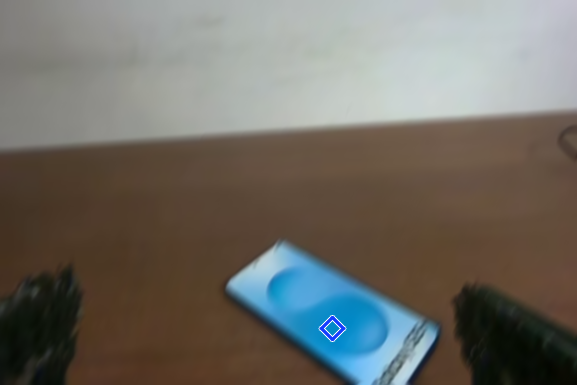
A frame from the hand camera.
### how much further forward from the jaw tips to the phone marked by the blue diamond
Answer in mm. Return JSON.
{"answer_mm": 144}

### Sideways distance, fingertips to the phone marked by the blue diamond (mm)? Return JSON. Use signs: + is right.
{"right_mm": 42}

